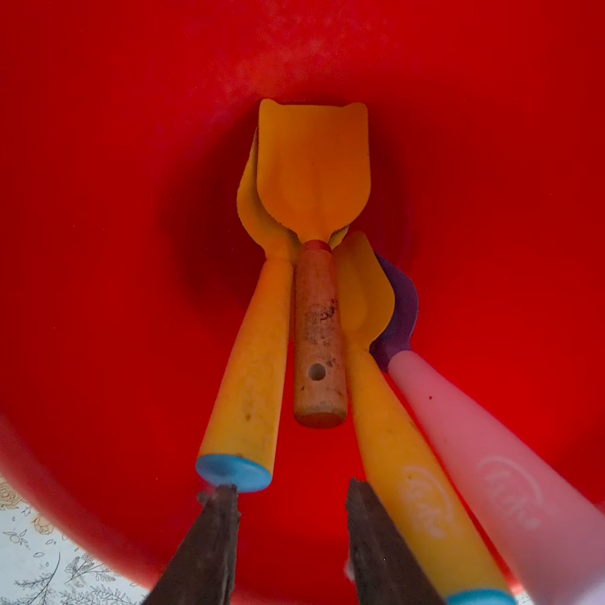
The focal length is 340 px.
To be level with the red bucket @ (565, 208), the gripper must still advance 3 in.
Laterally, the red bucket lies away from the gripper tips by 4 in right.
